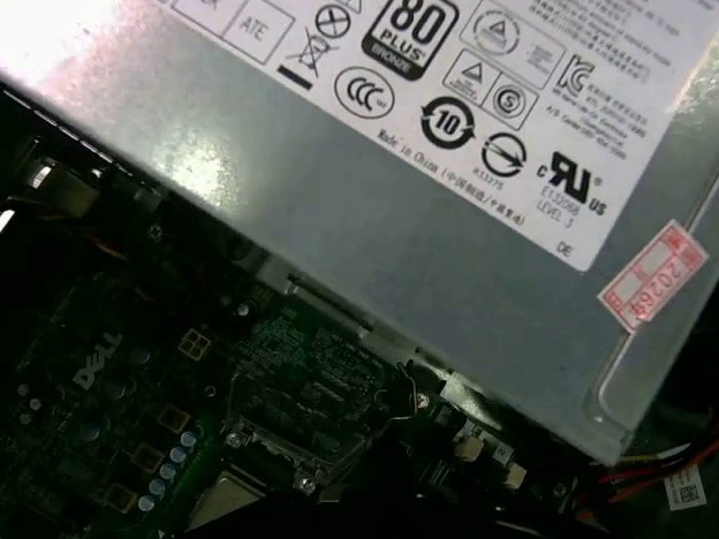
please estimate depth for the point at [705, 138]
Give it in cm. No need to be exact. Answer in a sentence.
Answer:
The point at [705, 138] is at a depth of 6 centimetres.
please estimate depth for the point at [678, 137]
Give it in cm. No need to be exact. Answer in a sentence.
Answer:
The point at [678, 137] is at a depth of 6 centimetres.
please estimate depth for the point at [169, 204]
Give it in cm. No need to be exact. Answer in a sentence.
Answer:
The point at [169, 204] is at a depth of 20 centimetres.
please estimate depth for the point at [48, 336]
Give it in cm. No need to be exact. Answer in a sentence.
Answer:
The point at [48, 336] is at a depth of 19 centimetres.
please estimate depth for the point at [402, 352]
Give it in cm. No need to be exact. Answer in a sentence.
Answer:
The point at [402, 352] is at a depth of 20 centimetres.
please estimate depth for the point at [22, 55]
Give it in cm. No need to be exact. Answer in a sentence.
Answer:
The point at [22, 55] is at a depth of 6 centimetres.
